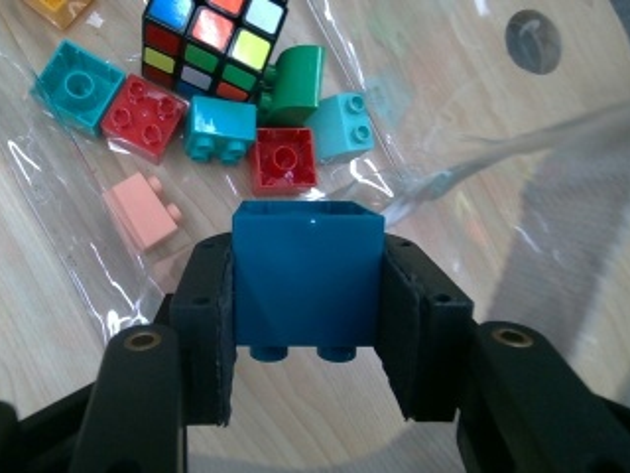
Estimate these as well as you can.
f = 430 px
Question: How far should the jaws open to grab the blue block at column 219, row 131?
[A] 3.3cm [B] 6.6cm
Answer: A

Question: What depth would a depth sensor at the camera report for the blue toy brick at column 81, row 81?
[A] 66.9cm [B] 20.4cm [C] 11.3cm [D] 37.0cm
Answer: B

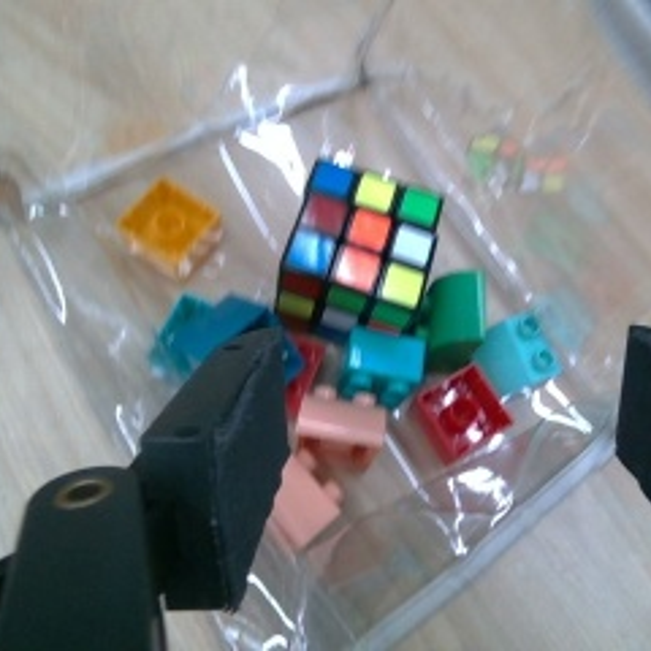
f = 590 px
Question: How far should the jaws open to grab the colour-tiled puzzle cube at column 362, row 240?
[A] 3.1cm [B] 1.8cm [C] 5.4cm [D] 1.0cm
Answer: C

Question: What depth would a depth sensor at the camera report for the colour-tiled puzzle cube at column 362, row 240?
[A] 22.9cm [B] 11.6cm
Answer: A

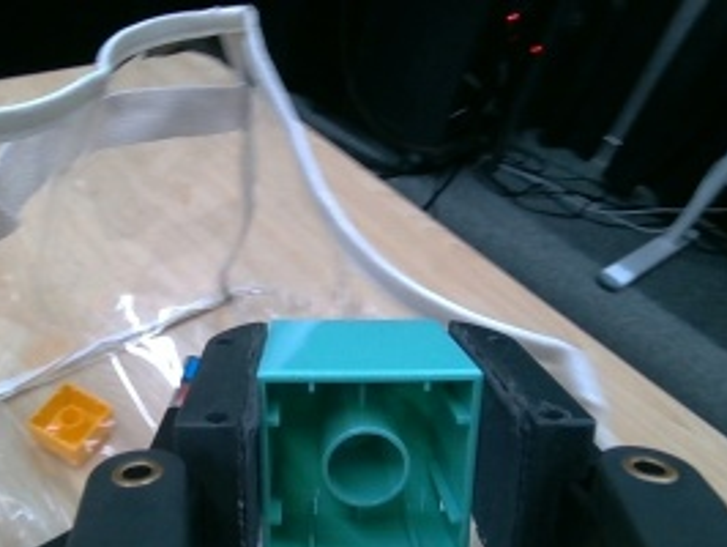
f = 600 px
Question: How far should the jaws open to grab the orange block at column 69, row 425?
[A] 3.6cm [B] 5.0cm [C] 7.1cm [D] 9.9cm
Answer: A

Question: What depth would a depth sensor at the camera report for the orange block at column 69, row 425?
[A] 50.0cm [B] 31.7cm [C] 12.8cm [D] 20.1cm
Answer: B

